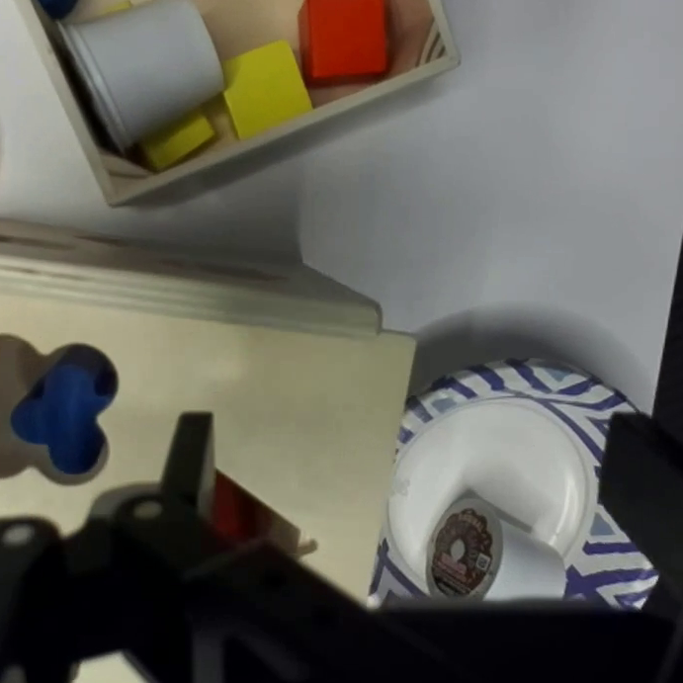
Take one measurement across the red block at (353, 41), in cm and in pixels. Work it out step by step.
Actual size ≈ 3.2 cm
Edge pixels: (301, 43), (388, 40)
Size in pixels = √((388 - 301)² + (43 - 40)²) = 87 px
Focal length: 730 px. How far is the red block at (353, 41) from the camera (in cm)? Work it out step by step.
Depth = focal length · actual size / size in pixels = 730 · 3.2 / 87 = 26.9 cm
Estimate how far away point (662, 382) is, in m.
1.291
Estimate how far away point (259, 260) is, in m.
0.315
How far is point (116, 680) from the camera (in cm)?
19.5
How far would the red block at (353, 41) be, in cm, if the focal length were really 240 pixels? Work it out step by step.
Depth = focal length · actual size / size in pixels = 240 · 3.2 / 87 = 8.8 cm
